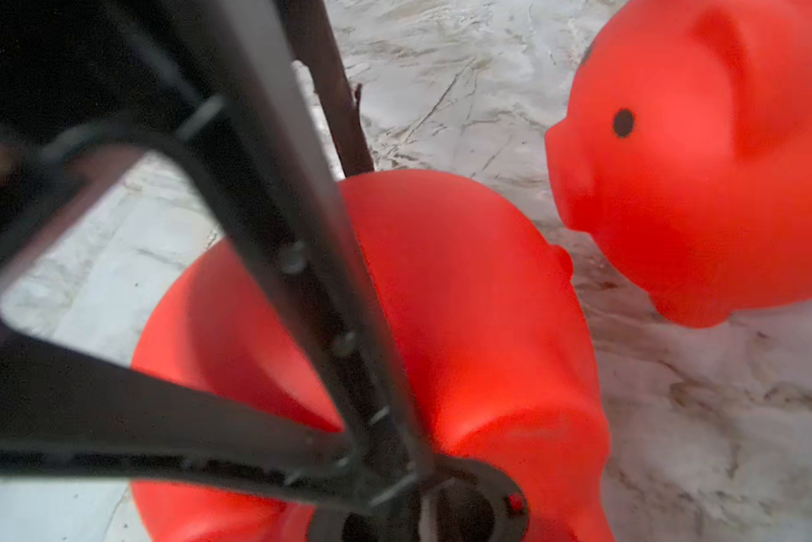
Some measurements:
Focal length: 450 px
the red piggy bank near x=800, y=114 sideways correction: Right: 0.082m.
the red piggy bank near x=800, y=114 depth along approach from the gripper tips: 0.038m.
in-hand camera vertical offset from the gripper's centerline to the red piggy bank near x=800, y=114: Up: 0.069m.
